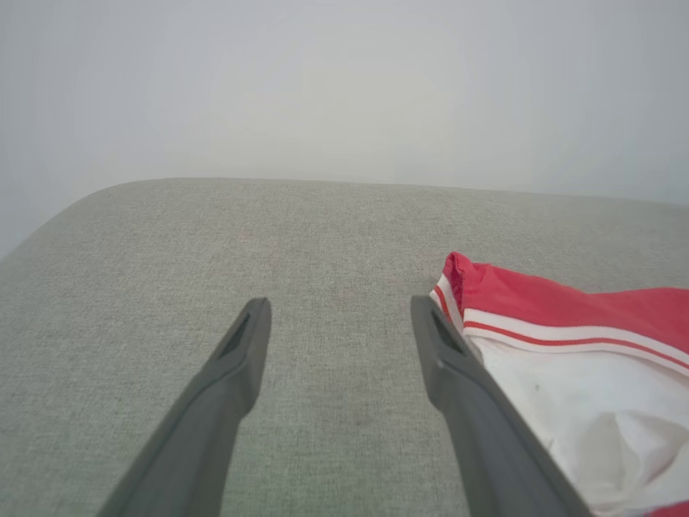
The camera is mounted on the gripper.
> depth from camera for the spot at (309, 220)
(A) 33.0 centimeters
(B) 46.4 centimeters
A
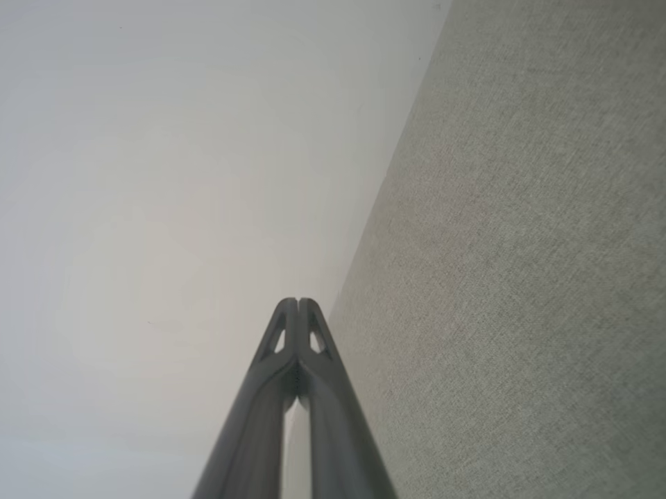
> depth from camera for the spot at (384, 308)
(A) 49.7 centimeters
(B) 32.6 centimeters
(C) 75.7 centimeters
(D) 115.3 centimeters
B
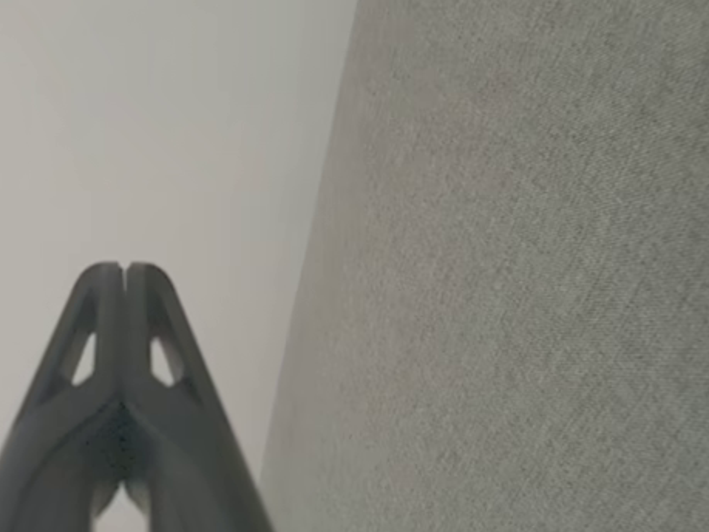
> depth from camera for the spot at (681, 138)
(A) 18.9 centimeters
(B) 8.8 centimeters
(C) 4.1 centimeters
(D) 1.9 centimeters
A
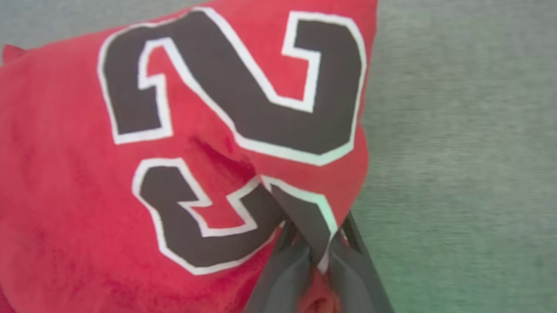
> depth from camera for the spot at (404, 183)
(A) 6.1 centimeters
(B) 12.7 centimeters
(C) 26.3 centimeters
B
